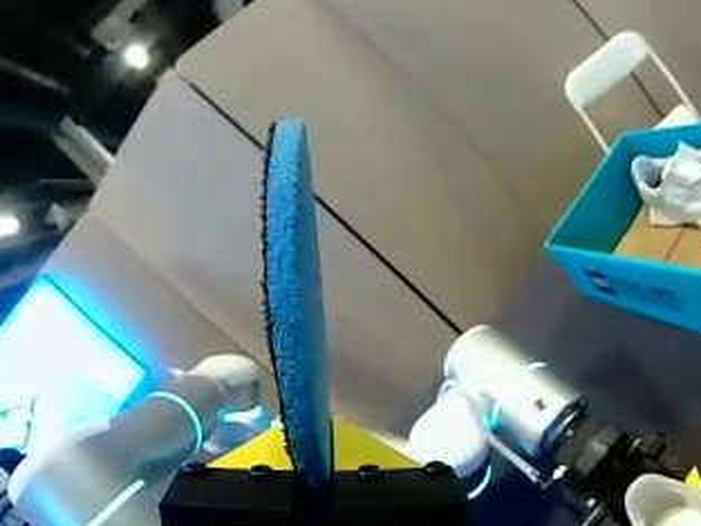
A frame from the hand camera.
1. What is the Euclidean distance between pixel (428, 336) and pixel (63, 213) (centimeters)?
528
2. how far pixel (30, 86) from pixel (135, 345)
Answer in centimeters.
401
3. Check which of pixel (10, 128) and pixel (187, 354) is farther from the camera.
pixel (10, 128)
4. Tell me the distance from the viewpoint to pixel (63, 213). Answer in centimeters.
521
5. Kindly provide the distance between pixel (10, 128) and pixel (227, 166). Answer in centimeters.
438
